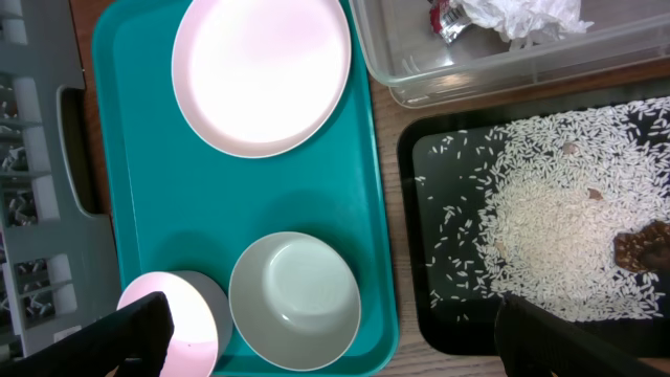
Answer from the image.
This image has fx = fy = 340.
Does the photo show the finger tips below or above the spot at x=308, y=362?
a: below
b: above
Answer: b
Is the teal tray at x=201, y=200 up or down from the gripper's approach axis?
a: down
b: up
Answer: a
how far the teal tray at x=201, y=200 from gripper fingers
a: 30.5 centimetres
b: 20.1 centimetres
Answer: a
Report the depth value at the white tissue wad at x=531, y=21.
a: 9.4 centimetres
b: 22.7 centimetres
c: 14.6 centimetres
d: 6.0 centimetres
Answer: b
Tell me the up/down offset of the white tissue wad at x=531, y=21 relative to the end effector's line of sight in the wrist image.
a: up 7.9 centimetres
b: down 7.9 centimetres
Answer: a
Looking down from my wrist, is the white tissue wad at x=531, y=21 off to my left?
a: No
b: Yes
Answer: a
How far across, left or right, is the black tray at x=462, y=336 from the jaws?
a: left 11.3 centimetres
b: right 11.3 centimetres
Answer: b
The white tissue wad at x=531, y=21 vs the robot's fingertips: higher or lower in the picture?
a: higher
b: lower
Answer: a
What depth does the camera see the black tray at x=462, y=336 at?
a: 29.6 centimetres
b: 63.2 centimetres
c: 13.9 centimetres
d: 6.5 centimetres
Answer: a
